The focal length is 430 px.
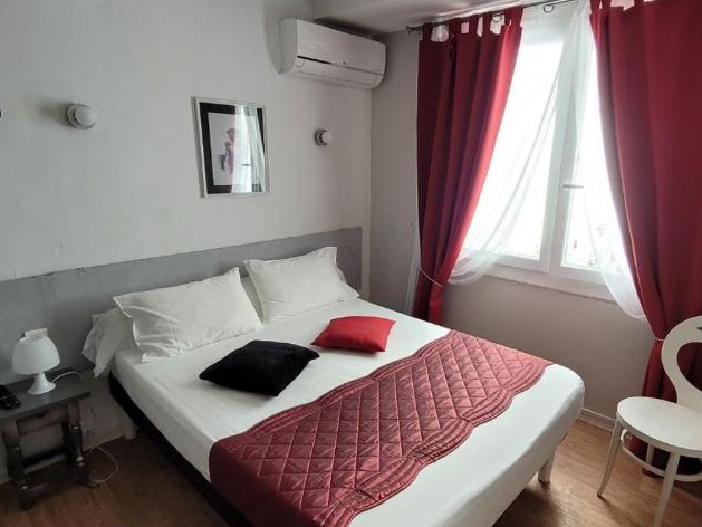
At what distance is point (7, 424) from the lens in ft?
6.30

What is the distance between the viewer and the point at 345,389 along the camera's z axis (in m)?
1.84

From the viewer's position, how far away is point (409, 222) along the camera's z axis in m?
3.21

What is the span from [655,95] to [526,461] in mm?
1752

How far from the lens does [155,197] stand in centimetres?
243

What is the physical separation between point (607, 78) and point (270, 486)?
2330mm

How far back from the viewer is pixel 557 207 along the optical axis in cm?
240

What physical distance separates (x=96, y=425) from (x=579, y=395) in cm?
246

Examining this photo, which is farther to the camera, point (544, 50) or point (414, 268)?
point (414, 268)

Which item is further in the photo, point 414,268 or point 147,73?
point 414,268

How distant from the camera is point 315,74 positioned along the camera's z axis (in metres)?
2.82

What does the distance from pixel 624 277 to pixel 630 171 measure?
1.80 ft

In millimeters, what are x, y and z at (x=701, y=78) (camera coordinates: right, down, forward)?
(1572, -823, 1772)

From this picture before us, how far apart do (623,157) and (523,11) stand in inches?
41.1

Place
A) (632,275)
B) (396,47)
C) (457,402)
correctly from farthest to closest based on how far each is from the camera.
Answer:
(396,47) > (632,275) > (457,402)

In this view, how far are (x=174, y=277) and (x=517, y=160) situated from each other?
2135mm

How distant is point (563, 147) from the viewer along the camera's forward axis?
7.67 ft

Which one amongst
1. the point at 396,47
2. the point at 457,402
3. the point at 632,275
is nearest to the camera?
the point at 457,402

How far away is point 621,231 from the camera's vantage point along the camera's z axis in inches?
81.4

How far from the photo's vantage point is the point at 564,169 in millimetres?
2354

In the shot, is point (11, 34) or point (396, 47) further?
point (396, 47)

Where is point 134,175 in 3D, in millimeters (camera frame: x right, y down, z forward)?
(-1102, -450, 2352)

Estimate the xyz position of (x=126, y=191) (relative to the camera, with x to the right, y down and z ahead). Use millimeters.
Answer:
(-1134, -366, 2337)
